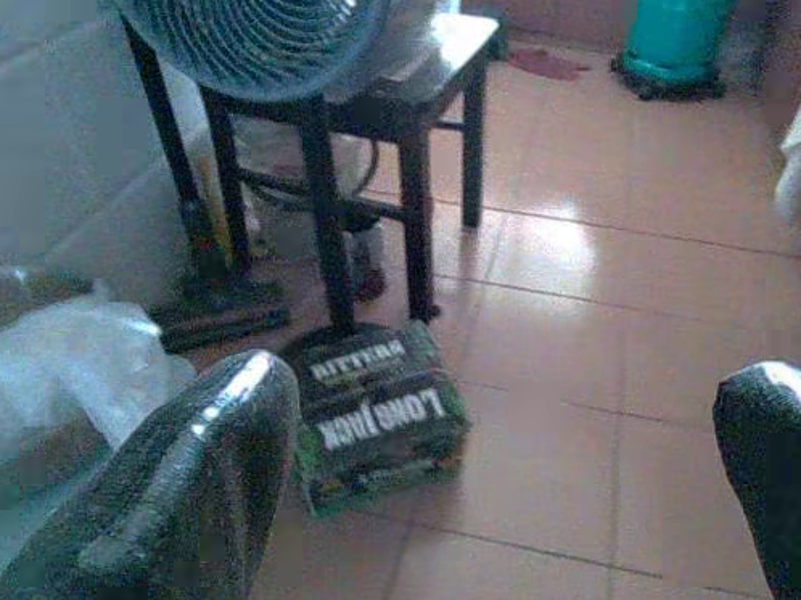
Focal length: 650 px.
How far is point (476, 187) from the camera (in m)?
1.328
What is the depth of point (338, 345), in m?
0.896
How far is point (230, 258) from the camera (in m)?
1.191
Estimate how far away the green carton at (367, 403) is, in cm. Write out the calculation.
True size: about 21.8 cm
Opposite edges: (347, 338), (395, 490)
Size in pixels = sqrt((395 - 347)^2 + (490 - 338)^2) = 159 px
Distance = focal length * true size / size in pixels = 650 * 21.8 / 159 = 89.1 cm
